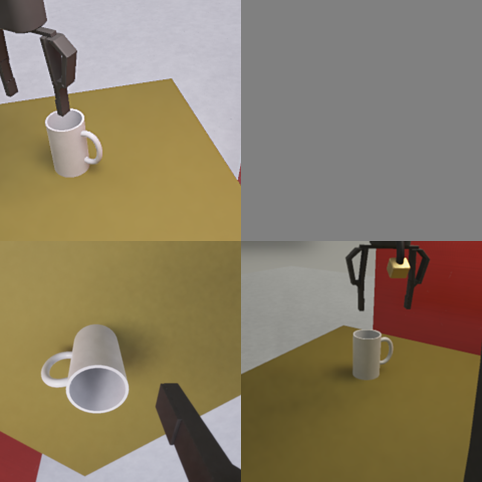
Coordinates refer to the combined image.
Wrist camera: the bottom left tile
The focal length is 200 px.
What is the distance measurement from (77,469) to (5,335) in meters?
0.372

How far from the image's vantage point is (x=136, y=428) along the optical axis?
413mm

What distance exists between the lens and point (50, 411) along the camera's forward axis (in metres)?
0.363

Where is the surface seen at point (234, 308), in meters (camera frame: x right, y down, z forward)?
(0.155, -0.073, 0.296)

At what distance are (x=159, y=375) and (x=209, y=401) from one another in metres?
0.121

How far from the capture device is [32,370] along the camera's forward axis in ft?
1.012

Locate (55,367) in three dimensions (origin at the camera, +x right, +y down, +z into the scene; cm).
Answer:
(-10.6, 1.0, 31.1)

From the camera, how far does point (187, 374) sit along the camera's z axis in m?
0.350

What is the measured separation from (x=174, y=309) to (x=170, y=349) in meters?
0.063

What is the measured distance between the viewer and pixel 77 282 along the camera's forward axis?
9.72 inches

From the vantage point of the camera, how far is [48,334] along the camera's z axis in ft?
0.915

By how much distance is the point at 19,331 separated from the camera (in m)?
0.270

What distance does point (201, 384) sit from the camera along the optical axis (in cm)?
36.6
